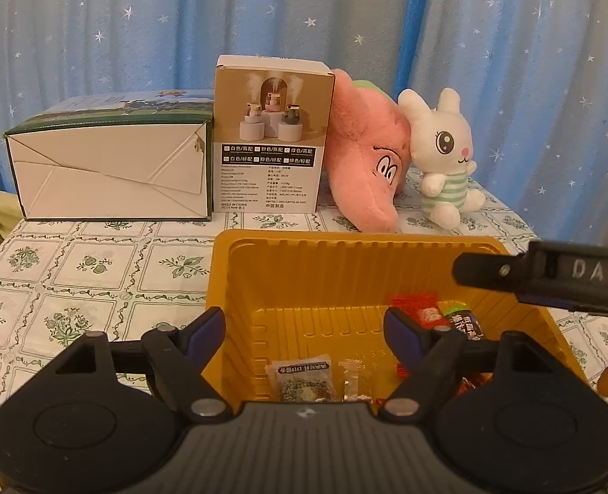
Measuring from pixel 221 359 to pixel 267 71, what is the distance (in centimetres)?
29.0

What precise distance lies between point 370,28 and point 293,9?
0.542ft

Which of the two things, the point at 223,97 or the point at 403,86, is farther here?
the point at 403,86

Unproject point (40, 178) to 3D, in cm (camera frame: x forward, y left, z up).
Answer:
(30.6, 32.7, 8.0)

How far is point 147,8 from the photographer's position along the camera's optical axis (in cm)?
49.2

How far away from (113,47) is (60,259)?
529mm

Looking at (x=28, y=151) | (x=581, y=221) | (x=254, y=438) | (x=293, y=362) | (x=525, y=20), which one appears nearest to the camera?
(x=254, y=438)

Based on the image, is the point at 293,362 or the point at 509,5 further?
the point at 509,5

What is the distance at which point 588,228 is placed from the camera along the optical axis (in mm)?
767

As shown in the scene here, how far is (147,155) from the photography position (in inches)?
12.88

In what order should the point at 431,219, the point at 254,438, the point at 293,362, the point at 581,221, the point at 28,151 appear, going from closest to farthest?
the point at 254,438 → the point at 293,362 → the point at 28,151 → the point at 431,219 → the point at 581,221

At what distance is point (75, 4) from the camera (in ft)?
1.530

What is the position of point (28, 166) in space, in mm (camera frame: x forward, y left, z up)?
(293, 340, 94)

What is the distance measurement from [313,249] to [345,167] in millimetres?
182

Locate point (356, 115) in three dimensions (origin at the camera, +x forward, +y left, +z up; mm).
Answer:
(383, -65, 163)

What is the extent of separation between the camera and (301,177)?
15.82 inches

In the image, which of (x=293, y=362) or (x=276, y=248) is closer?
(x=293, y=362)

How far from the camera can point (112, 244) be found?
328 mm

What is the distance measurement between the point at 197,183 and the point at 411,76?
0.442 m

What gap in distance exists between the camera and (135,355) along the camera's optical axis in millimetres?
86

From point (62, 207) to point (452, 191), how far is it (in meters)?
0.515

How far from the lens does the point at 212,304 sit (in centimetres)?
20.2

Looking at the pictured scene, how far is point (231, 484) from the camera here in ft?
0.136
